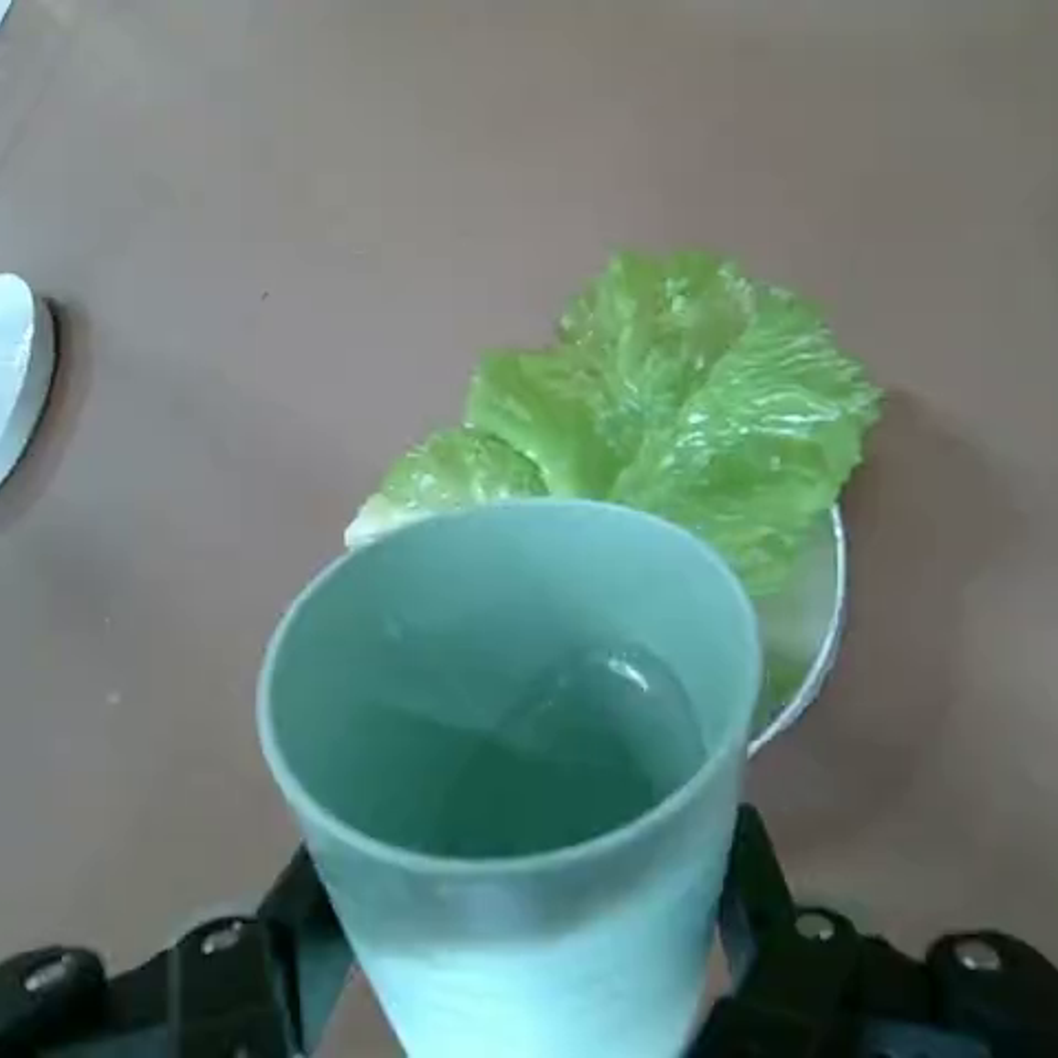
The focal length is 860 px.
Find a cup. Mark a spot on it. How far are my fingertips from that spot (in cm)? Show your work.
Where the fingertips would meet: pixel (546, 831), depth ≈ 15.6 cm
Cup: pixel (510, 688), depth ≈ 15.0 cm
Ahead = object depth - fingertip depth = 15.0 - 15.6 = -0.6 cm
Right of the fingertips ≈ -0.6 cm
Down from the fingertips ≈ -2.7 cm
Straight-line distance = √(ahead² + right² + down²) = √((-0.6)² + (-0.6)² + (-2.7)²) = 2.8 cm
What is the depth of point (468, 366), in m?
0.364
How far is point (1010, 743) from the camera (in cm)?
22.6
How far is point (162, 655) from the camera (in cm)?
41.9
